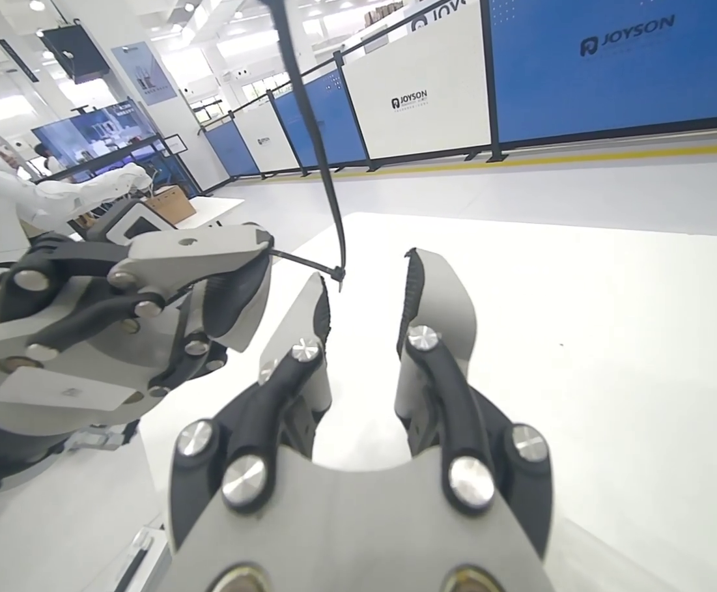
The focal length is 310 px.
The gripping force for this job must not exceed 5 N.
### Tell me how far it is between the thin black strip @ (126, 579) and point (676, 0). No need to be exact. Spell it out.
Three hundred eleven centimetres.

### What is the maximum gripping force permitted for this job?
The maximum permitted gripping force is 5 N.

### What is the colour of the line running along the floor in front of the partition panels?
The line along the floor is yellow.

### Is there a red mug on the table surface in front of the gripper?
No, there is no red mug on the table surface.

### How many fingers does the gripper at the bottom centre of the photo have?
Two fingers

### Is point (703, 499) farther from the camera than the thin black strip @ (126, 579)? True or false?
False.

